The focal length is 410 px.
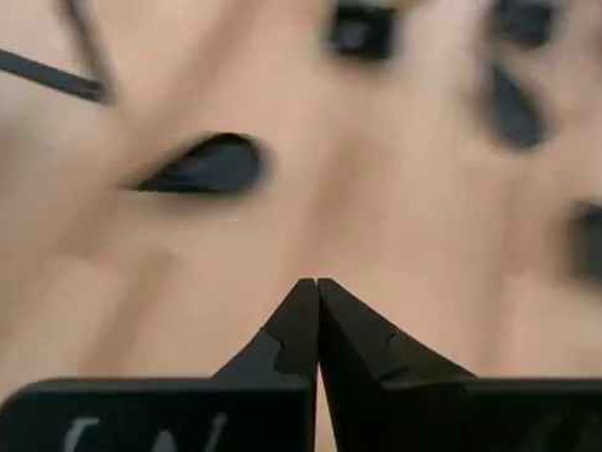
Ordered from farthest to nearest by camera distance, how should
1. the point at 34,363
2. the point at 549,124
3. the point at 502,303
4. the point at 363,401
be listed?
1. the point at 549,124
2. the point at 502,303
3. the point at 34,363
4. the point at 363,401

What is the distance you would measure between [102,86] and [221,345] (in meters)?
0.213

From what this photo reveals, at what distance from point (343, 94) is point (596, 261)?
216 millimetres

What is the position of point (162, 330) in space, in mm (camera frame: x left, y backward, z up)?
(80, -229, -60)

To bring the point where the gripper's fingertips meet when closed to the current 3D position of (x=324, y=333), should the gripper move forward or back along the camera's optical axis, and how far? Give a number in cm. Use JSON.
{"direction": "back", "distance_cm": 2.5}

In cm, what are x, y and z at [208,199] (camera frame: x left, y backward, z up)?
(6.2, -26.9, 1.8)

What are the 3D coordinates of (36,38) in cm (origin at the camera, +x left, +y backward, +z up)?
(20.9, -30.9, 14.8)

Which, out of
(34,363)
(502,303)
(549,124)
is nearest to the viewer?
(34,363)

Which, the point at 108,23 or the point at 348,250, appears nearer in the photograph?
the point at 348,250

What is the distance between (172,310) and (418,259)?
159 mm

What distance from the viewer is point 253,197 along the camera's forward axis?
27.4 cm

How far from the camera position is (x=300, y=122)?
307 mm

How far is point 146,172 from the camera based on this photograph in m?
0.269

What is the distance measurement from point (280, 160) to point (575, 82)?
0.280 meters

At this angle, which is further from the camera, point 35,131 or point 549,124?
point 549,124

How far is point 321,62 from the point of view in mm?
338

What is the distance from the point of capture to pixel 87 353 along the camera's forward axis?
0.218 meters

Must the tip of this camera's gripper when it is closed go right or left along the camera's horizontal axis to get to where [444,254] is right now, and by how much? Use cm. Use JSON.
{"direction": "right", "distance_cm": 9.1}

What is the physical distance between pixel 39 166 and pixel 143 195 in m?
0.074

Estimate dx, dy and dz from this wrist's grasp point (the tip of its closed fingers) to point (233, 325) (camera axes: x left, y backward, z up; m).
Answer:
(0.044, -0.126, -0.038)

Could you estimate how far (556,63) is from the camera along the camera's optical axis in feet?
1.232

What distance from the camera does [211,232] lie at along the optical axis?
0.259 meters

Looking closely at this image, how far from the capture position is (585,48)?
1.279 ft

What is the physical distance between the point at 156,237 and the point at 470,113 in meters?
0.262

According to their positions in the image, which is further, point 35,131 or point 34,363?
point 35,131

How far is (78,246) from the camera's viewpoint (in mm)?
243

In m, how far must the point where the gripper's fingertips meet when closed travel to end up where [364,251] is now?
0.163
